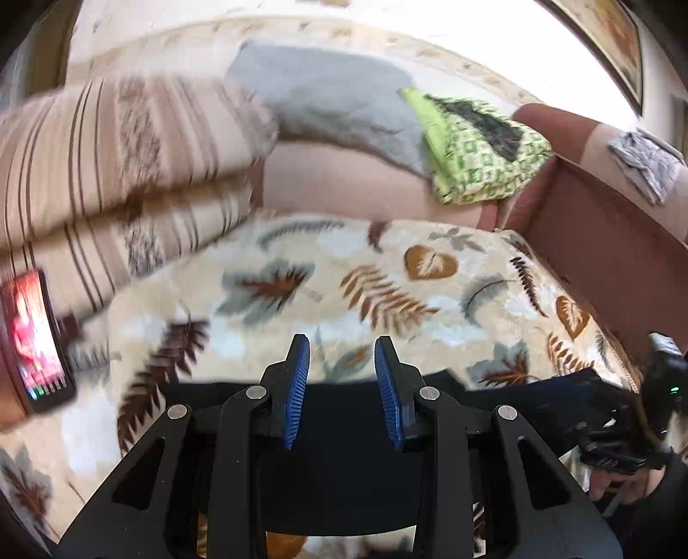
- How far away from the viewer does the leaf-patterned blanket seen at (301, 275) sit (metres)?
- 0.408m
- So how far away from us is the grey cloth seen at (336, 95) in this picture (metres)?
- 0.530m
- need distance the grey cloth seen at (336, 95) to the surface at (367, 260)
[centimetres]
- 42.1cm
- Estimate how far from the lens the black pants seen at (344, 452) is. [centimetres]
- 19.4cm
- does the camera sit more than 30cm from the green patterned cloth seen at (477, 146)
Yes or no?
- Yes
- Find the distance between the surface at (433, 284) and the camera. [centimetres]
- 45.9cm
